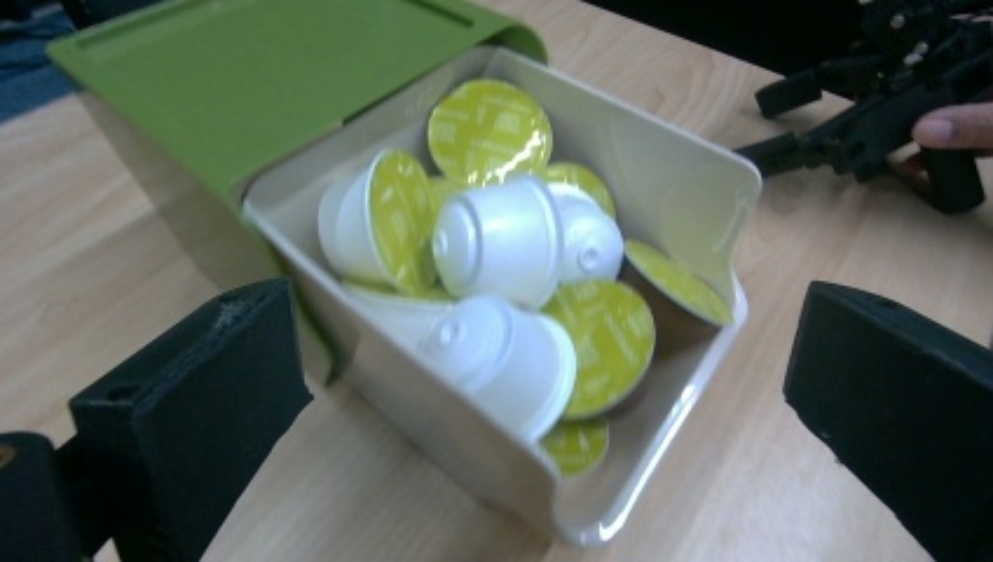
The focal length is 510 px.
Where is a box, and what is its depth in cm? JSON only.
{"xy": [685, 186], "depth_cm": 20.1}
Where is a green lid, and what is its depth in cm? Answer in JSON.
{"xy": [235, 76], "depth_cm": 18.8}
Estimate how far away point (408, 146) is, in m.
0.213
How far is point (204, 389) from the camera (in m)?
0.063
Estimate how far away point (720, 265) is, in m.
0.211
